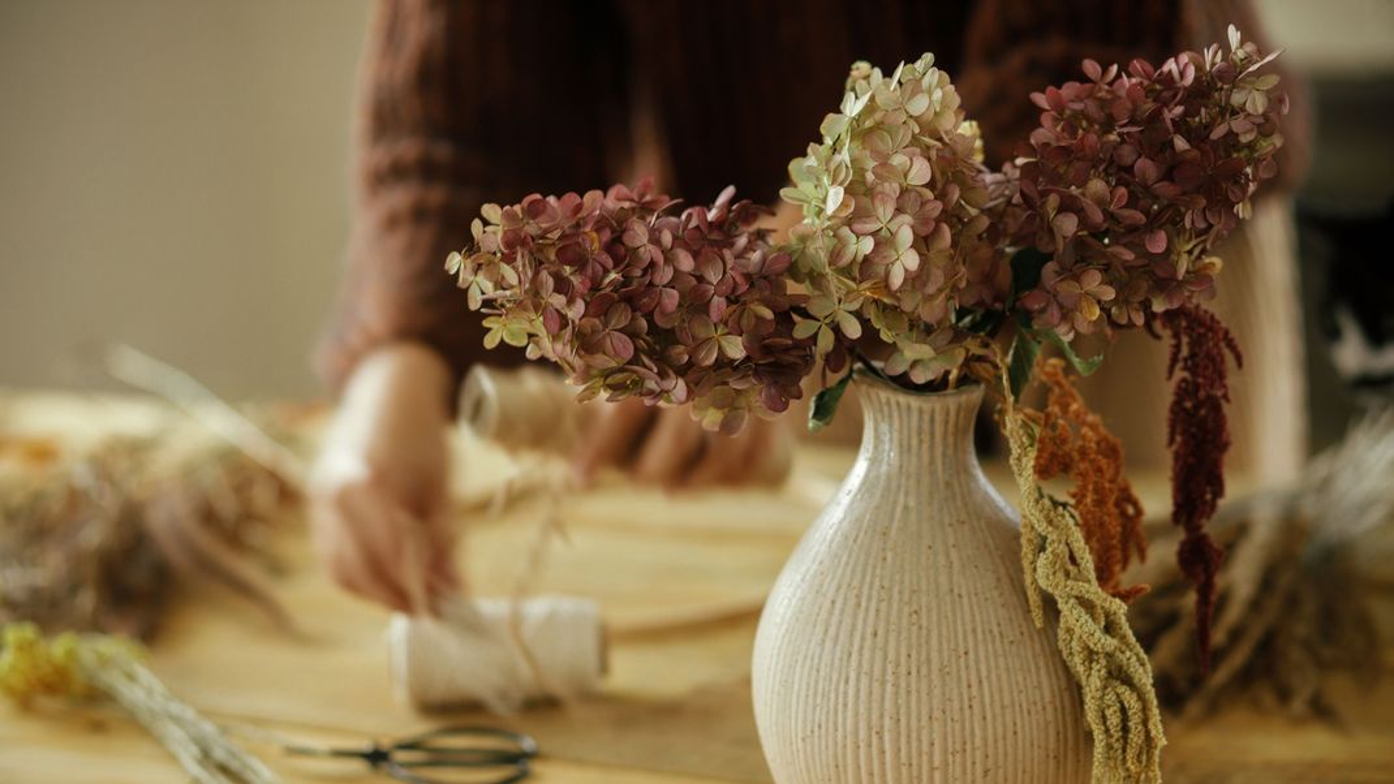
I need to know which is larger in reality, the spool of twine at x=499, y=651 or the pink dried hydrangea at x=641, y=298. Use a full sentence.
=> When the spool of twine at x=499, y=651 is compared to the pink dried hydrangea at x=641, y=298, the one with the greater longest dimension is the pink dried hydrangea.
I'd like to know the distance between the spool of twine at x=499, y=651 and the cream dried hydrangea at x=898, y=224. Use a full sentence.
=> The distance from the spool of twine at x=499, y=651 to the cream dried hydrangea at x=898, y=224 is 48.3 cm.
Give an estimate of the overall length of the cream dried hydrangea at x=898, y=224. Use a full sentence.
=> In real life, the cream dried hydrangea at x=898, y=224 is about 13.0 cm long.
